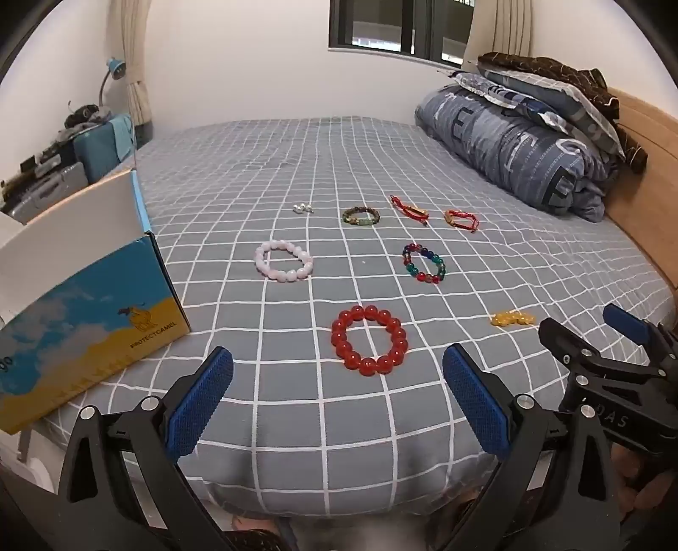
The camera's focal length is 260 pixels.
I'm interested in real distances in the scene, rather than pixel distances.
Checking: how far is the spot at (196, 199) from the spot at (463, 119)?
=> 92 centimeters
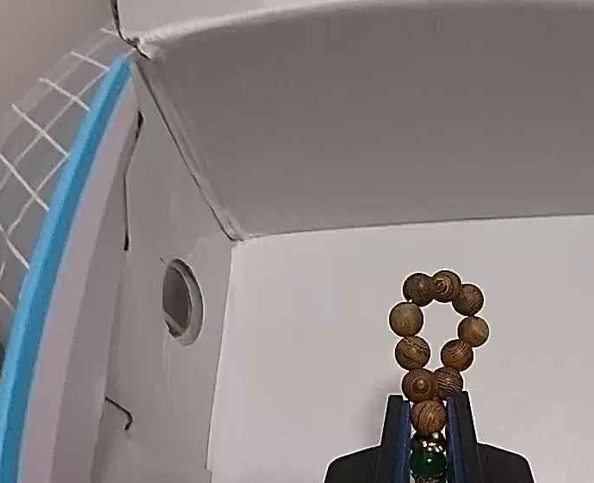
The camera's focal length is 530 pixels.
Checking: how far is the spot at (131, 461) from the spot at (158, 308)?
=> 6 centimeters
